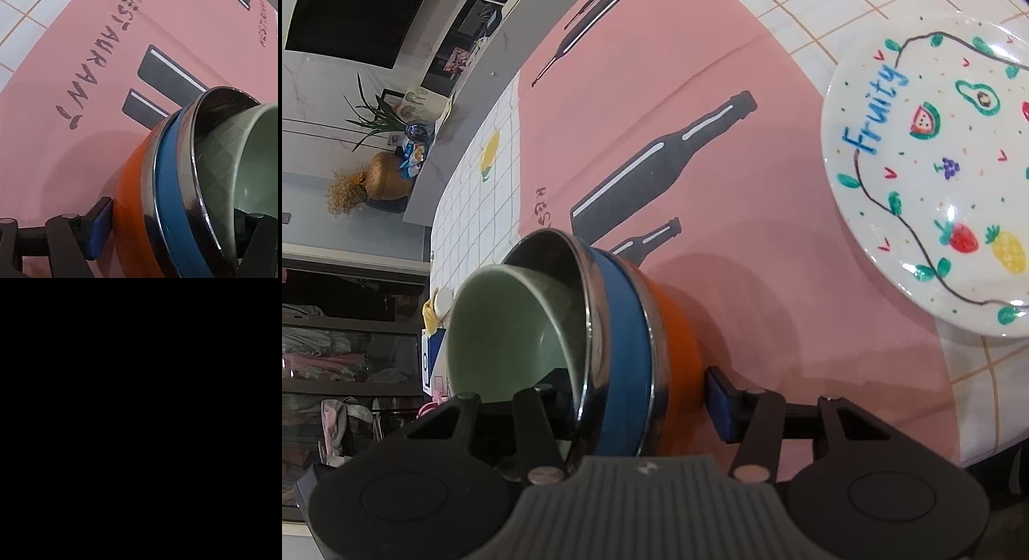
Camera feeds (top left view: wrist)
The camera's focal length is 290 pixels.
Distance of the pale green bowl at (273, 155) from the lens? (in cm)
~17.7 cm
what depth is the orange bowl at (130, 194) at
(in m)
~0.127 m
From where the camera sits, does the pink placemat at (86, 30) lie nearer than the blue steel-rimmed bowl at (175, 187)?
No
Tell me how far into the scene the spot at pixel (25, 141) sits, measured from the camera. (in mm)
~152 mm
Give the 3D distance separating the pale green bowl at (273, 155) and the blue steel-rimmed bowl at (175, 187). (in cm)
~10.1 cm
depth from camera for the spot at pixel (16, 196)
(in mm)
~141 mm
